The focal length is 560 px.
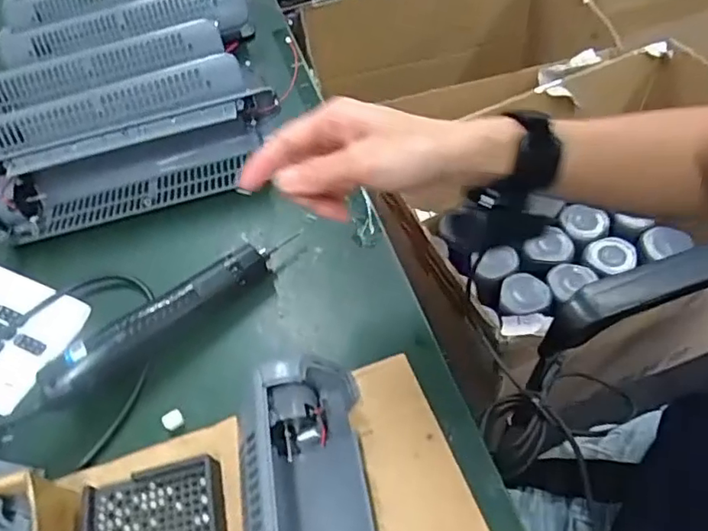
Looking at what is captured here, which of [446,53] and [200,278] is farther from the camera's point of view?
[446,53]

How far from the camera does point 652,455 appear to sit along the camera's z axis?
0.405 m

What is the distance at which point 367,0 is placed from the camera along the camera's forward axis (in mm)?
1107

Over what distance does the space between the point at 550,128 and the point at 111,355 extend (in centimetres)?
34.9

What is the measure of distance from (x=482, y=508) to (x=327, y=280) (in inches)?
8.94

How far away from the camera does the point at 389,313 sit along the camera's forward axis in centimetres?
51.5

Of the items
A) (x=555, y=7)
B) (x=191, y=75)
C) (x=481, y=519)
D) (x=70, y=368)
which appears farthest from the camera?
(x=555, y=7)

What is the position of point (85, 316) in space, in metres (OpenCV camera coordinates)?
(-0.234, 0.045, 0.476)

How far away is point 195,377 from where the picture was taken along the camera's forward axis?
0.449 metres

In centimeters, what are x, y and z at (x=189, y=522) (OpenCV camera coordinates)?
(-10.7, 16.8, 36.0)

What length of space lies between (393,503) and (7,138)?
50.3 cm

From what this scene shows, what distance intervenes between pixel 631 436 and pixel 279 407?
12.00 inches

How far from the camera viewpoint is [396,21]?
1145mm

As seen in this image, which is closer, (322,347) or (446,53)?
(322,347)

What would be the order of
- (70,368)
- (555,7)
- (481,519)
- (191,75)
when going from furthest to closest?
(555,7) → (191,75) → (70,368) → (481,519)

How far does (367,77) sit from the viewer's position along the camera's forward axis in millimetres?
1236

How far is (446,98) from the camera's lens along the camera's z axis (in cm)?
91.6

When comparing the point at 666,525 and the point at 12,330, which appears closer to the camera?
the point at 666,525

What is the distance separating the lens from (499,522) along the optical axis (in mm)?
359

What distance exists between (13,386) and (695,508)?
51.1cm

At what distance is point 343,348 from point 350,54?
2.853 ft

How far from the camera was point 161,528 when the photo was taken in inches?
14.14

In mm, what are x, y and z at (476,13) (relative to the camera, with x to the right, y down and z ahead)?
(244, -504, 1119)
